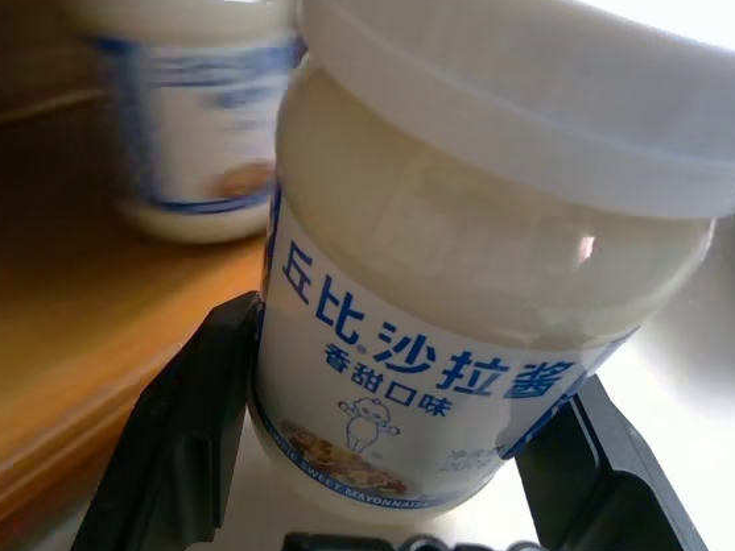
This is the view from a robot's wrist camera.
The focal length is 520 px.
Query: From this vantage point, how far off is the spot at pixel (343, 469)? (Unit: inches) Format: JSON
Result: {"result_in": 3}
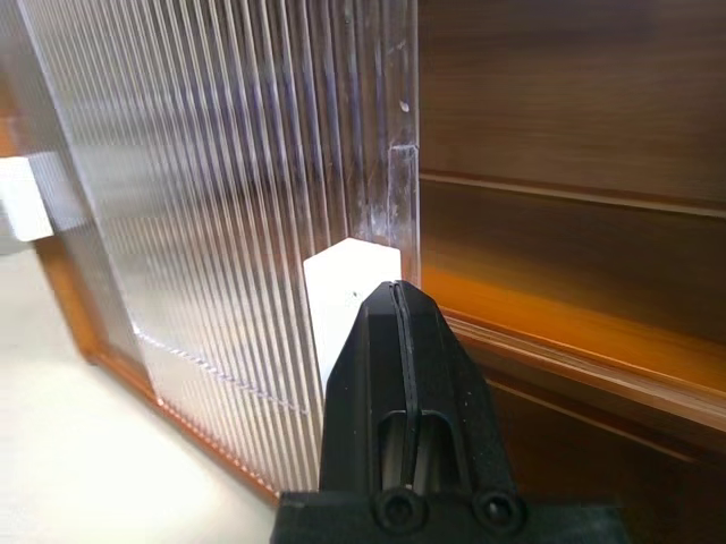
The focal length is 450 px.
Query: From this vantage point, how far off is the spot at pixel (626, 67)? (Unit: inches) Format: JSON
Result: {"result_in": 5}
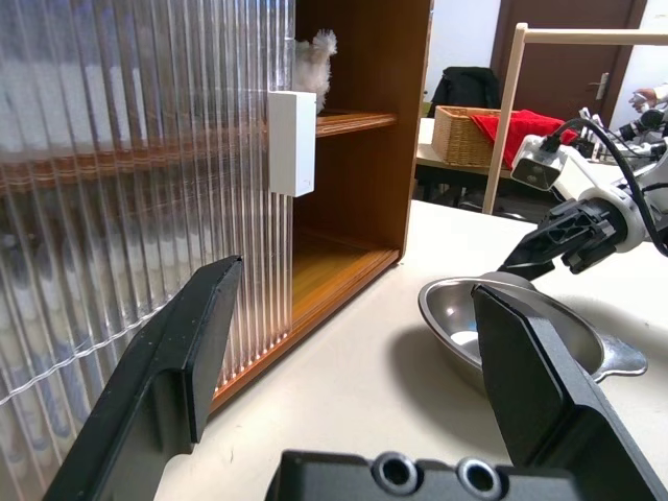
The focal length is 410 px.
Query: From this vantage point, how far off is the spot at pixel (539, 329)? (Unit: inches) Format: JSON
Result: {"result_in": 3}
